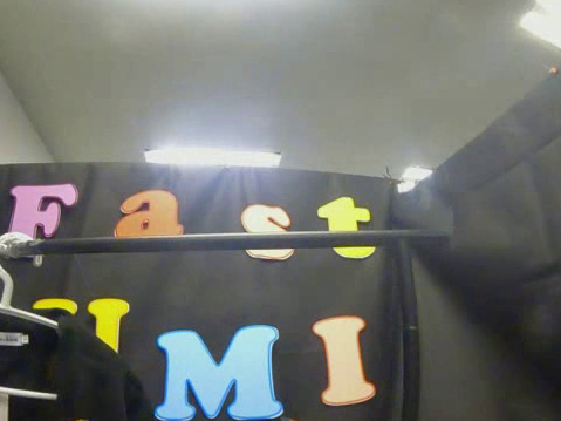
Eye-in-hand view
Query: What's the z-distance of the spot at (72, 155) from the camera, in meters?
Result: about 2.83 m
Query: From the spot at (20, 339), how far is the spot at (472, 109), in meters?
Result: about 3.10 m
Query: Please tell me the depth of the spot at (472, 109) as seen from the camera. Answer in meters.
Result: about 2.58 m
